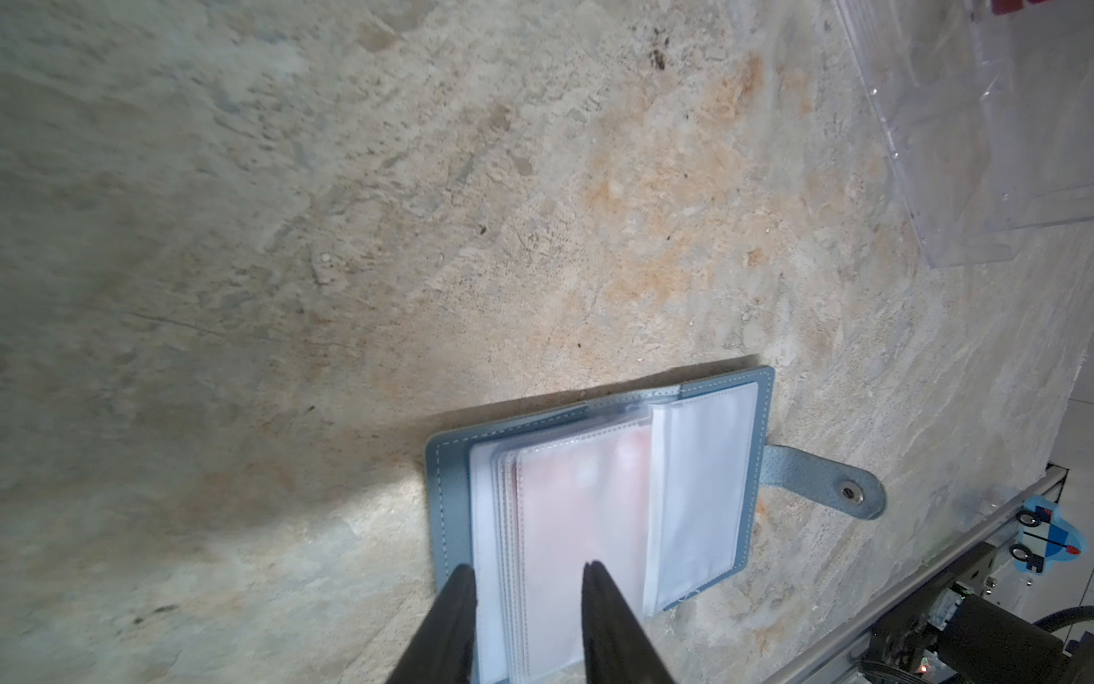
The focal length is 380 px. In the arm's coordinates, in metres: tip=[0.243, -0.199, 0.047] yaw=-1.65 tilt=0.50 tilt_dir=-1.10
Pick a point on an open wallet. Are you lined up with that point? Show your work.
Open wallet: at (450, 503)
Where the gripper would land: (479, 512)
Gap right in the picture ≈ -0.008 m
Gap up in the picture ≈ 0.004 m
Picture right, in the arm's axes = (cos(yaw), sin(yaw)) = (cos(-1.65), sin(-1.65)) = (-0.079, -0.997)
Picture up, in the arm's axes = (-sin(yaw), cos(yaw)) = (0.997, -0.079)
Move = gap right × picture right + gap up × picture up = -0.008 × (-0.079, -0.997) + 0.004 × (0.997, -0.079) = (0.005, 0.008) m
Target = tip + move = (0.243, -0.199) + (0.005, 0.008) = (0.248, -0.191) m
Length of the move = √(0.005² + 0.008²) = 0.009 m
Lined up (within 0.02 m)? 0.009 < 0.02, so yes
